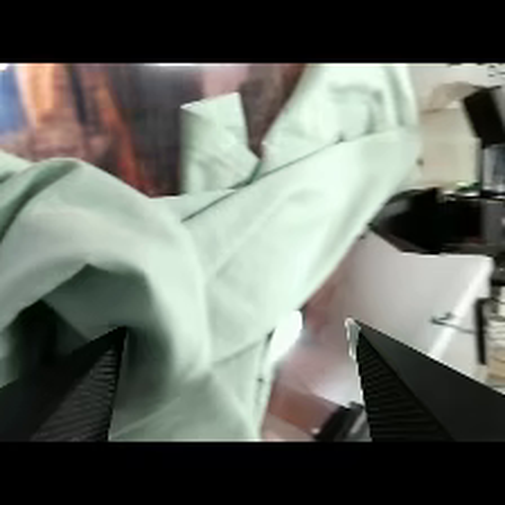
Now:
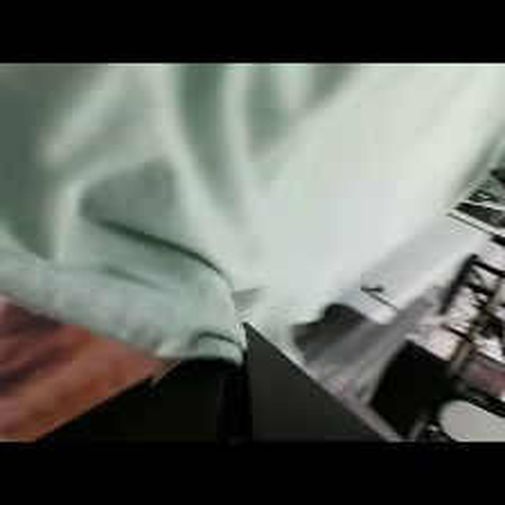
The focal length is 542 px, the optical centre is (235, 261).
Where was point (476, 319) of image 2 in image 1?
out of view
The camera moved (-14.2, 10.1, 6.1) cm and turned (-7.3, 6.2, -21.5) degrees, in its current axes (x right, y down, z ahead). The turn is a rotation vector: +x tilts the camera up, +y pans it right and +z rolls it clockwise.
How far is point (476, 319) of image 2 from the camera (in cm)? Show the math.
Same point in image 1: out of view, so can't triangulate
Depth by eye: about 276.9 cm
